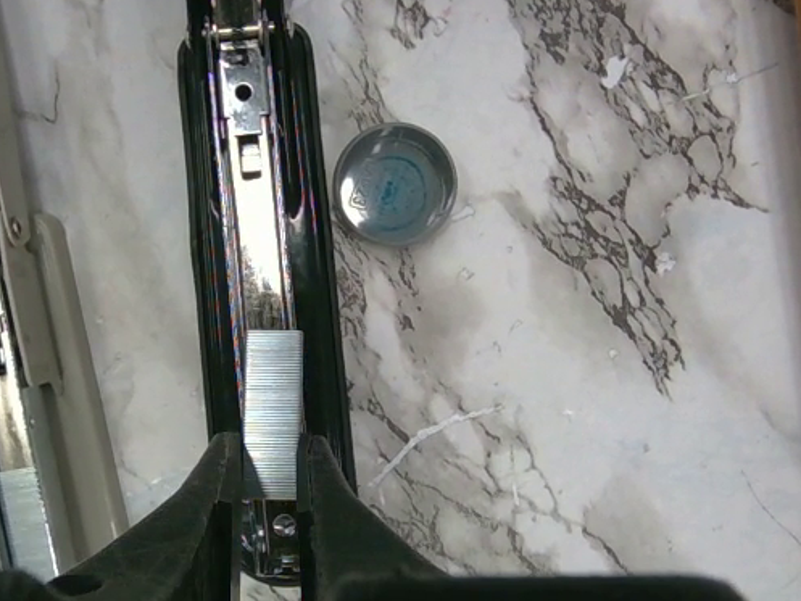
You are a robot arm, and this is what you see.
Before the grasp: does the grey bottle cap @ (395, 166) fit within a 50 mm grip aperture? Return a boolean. true
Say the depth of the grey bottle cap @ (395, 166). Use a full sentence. The distance between the lens and the grey bottle cap @ (395, 166) is 18 cm.
